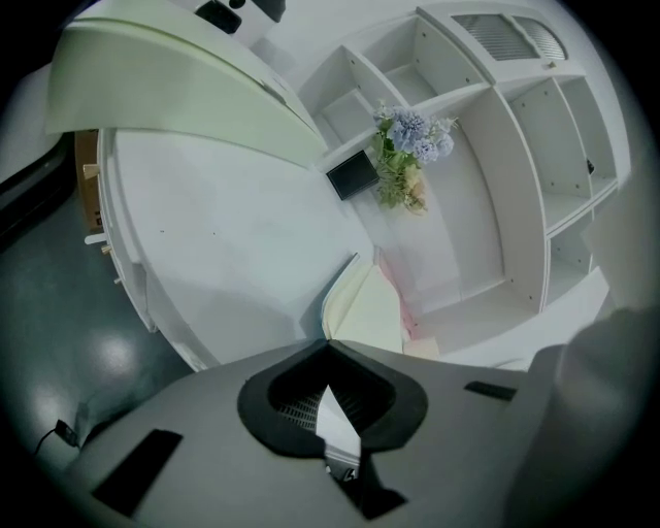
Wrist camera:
Of the surface at x=221, y=258 and the surface at x=273, y=285, the camera is farther from the surface at x=273, y=285.
The distance between the lens and the surface at x=206, y=179 is 8.5 cm.
Depth-wise, of the surface at x=369, y=161 and the surface at x=279, y=265, the nearer is the surface at x=279, y=265.
The direct distance between the surface at x=206, y=179 and the surface at x=218, y=134 works out to 5.6 cm.
The image puts the surface at x=218, y=134 at a depth of 9.5 cm.
The surface at x=238, y=209 lies at roughly 10.3 cm from the camera.
The segment joining the surface at x=279, y=265 and the surface at x=221, y=258 has a length of 4.7 cm.
